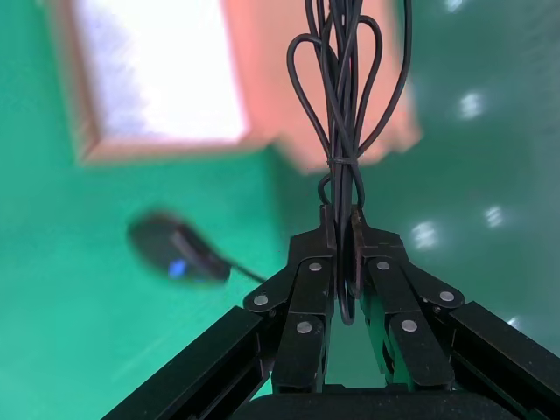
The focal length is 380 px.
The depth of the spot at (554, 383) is 68 mm.
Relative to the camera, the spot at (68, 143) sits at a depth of 333 mm.
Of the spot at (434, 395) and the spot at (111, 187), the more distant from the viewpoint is the spot at (111, 187).
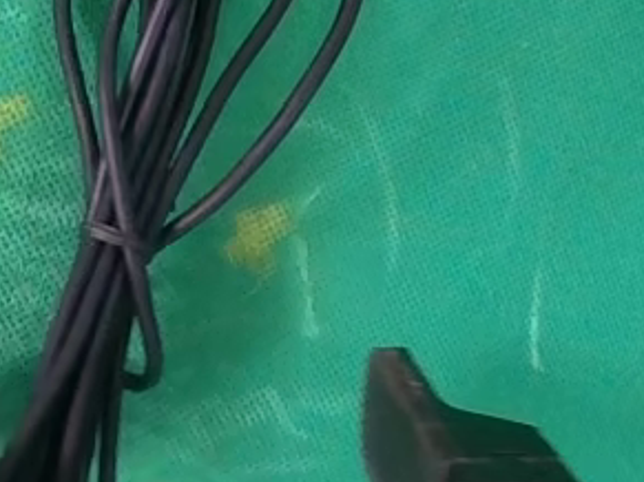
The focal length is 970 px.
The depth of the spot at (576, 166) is 225 mm.
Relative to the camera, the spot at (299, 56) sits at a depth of 189 mm.
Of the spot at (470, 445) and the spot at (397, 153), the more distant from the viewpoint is the spot at (397, 153).
